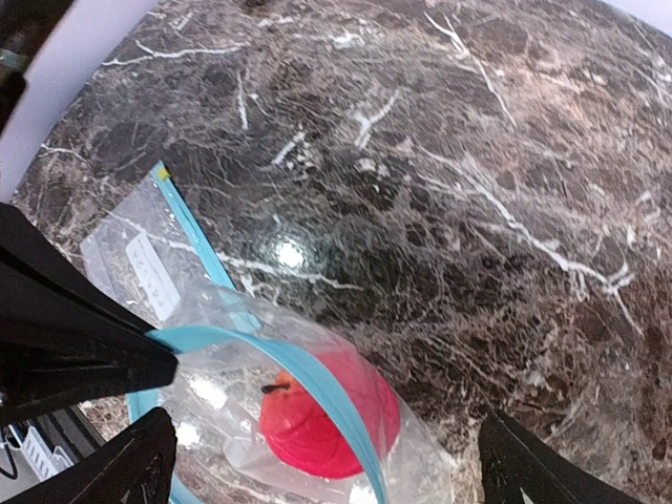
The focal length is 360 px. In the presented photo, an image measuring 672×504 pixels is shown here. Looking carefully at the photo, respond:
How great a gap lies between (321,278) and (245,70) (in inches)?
9.66

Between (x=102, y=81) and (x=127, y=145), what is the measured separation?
0.185 m

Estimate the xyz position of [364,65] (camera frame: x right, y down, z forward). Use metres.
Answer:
(0.037, -0.178, 0.311)

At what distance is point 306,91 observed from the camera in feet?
1.037

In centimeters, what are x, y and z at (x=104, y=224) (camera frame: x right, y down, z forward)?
(-23.3, -3.0, 32.8)

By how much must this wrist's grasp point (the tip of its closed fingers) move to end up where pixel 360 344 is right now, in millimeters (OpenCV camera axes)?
(23, 11, 145)

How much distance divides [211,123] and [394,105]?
17.8 centimetres

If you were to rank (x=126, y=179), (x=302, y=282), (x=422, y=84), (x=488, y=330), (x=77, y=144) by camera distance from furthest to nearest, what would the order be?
1. (x=77, y=144)
2. (x=126, y=179)
3. (x=422, y=84)
4. (x=302, y=282)
5. (x=488, y=330)

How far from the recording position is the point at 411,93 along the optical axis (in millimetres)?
290

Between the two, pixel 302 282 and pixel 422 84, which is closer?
pixel 302 282

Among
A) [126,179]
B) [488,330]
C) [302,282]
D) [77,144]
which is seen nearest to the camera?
[488,330]

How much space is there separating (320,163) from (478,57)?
18.7 cm

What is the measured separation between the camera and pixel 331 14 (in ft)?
1.140

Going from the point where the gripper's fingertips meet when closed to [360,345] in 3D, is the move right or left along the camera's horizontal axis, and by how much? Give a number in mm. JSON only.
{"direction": "right", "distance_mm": 23}

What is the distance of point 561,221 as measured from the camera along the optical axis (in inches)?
9.03

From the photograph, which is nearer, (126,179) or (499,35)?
(499,35)

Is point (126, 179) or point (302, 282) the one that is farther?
point (126, 179)

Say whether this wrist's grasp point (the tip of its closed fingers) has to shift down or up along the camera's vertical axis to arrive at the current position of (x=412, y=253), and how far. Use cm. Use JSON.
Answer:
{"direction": "up", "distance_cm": 5.1}

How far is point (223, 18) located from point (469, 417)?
512 millimetres

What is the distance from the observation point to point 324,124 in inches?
11.78

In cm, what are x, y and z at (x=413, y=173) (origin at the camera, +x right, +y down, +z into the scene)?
(6.7, -6.1, 26.7)

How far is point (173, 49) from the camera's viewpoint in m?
0.397

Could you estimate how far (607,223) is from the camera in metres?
0.219

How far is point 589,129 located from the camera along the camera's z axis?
0.796ft

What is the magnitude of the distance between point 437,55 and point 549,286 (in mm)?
232

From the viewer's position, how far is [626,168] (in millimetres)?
226

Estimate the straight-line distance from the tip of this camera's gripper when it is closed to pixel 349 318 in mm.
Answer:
153
